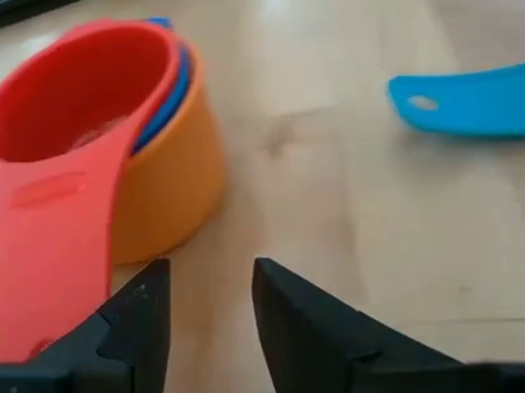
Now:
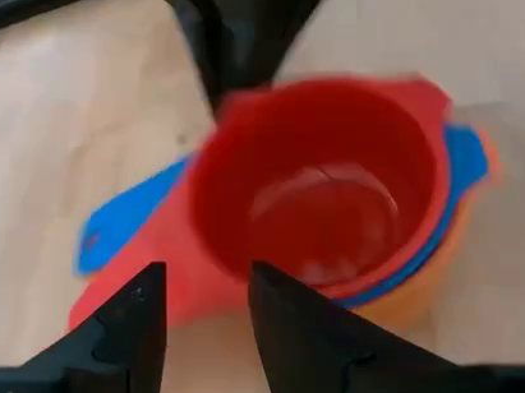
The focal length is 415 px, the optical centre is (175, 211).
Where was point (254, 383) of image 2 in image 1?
hidden
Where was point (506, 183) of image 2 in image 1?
[316, 182]
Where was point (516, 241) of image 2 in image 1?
[311, 240]
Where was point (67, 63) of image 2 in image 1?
out of view
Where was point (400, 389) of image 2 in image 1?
on the gripper
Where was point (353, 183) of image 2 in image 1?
hidden
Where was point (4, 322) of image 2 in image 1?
out of view
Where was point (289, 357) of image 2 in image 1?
on the gripper
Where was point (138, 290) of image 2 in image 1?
on the gripper
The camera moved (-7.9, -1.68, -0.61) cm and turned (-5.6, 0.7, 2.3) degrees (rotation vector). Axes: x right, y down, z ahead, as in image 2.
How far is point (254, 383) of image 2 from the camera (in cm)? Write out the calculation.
Match in image 1: hidden, so can't triangulate
Estimated depth ~ 15.8 cm
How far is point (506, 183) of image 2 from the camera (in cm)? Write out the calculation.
Match in image 1: (316, 182)
Lens distortion: small
Without the rotation = (316, 182) rotated by (5.6, -0.7, -2.3) degrees = (310, 135)
Shift in x = 310 - 506 = -196 px
Pixels from centre = 310 - 175 = 135 px
Depth = (focal length * move right - pixels from centre * move ahead) / shift = (415 * (-7.9) - 135 * (-0.61)) / (-196) = (-3278.5 - (-82.35)) / (-196) = -3196.15 / (-196) = 16.3 cm
